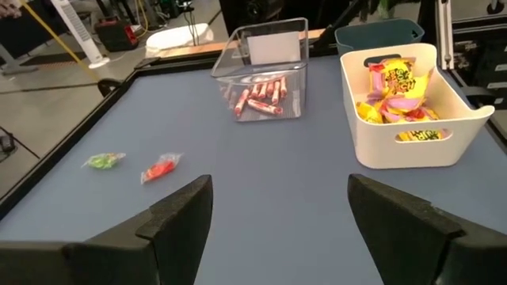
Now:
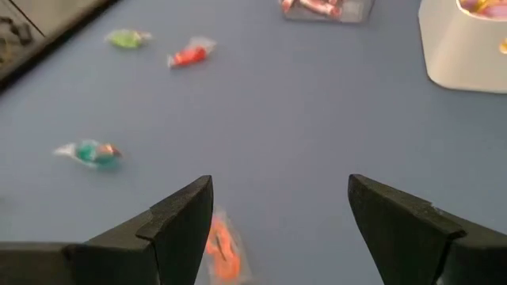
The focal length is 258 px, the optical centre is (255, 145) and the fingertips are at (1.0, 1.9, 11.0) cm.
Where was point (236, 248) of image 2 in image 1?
out of view
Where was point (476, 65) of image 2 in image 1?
[386, 152]
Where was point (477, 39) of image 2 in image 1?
[377, 137]
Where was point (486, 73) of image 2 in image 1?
[395, 156]
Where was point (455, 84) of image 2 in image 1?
[378, 166]
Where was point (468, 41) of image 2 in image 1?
[372, 138]
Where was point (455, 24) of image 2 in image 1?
[359, 129]
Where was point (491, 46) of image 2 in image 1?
[388, 139]
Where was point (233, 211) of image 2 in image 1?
out of view
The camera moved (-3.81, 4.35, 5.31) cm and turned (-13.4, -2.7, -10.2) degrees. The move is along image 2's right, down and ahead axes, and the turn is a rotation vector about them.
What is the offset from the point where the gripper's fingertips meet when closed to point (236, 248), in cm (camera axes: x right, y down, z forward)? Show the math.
In image 1: out of view, so can't triangulate
Depth by eye: about 20.1 cm
Right of the camera = (x - centre x) * depth / focal length = (236 - 255) * 20.1 / 258 = -1.5 cm
Down from the camera = (y - centre y) * depth / focal length = (248 - 145) * 20.1 / 258 = 8.0 cm
Offset = (right, down, depth) - fingertips = (-1.5, 8.0, 20.1) - (1.0, 1.9, 11.0) = (-2.5, 6.1, 9.1) cm
Between the fingers? no
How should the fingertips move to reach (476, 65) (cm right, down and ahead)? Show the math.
In image 1: (386, 152)
Lens distortion: small
With the camera's turn undone = (386, 152) rotated by (13.4, 2.7, 10.2) degrees = (405, 116)
Disparity in x = 405 - 476 = -71 px
Pixels from centre = 405 - 255 = 150 px
Depth = (focal length * move right - pixels from centre * move ahead) / disparity = (258 * (-3.81) - 150 * 5.31) / (-71) = (-982.98 - 796.5) / (-71) = -1779.48 / (-71) = 25.1 cm
Right of the camera: about 21.8 cm
Down from the camera: about -7.9 cm
Offset = (right, down, depth) - fingertips = (21.8, -7.9, 25.1) - (1.0, 1.9, 11.0) = (20.8, -9.8, 14.1) cm
Between the fingers? no
